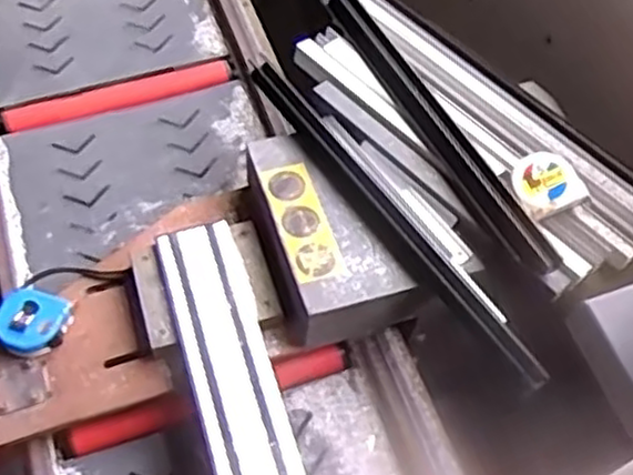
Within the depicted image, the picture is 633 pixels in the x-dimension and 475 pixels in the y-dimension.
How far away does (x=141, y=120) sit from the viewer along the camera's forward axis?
1040 mm

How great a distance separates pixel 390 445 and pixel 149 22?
687 mm

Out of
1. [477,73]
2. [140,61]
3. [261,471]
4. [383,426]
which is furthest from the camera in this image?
[140,61]

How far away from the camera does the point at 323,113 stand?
0.894 meters

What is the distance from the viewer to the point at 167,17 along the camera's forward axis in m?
1.134

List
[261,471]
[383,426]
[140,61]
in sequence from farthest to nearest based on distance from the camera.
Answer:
[140,61], [383,426], [261,471]

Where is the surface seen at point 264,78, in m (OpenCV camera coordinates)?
(-0.061, -0.185, 0.921)

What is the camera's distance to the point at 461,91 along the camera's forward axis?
0.928 m

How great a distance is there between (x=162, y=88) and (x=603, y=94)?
666 millimetres

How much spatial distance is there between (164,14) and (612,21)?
0.648 meters

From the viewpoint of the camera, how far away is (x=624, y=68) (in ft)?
3.877

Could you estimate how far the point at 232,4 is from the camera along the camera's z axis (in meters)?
1.141

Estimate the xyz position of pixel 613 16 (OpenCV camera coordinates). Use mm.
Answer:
(430, -320, 1145)

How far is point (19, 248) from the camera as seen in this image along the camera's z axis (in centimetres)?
93.7

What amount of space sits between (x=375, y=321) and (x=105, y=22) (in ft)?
1.998

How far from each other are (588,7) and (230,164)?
1.897 ft

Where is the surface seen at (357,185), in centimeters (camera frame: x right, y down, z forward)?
(4.5, -5.6, 85.8)

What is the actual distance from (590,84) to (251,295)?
69.4 cm

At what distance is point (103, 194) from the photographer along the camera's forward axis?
38.60 inches

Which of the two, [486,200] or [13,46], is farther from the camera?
[13,46]

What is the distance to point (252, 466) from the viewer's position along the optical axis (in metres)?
0.734

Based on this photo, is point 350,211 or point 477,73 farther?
point 477,73

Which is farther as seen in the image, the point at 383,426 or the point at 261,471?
the point at 383,426
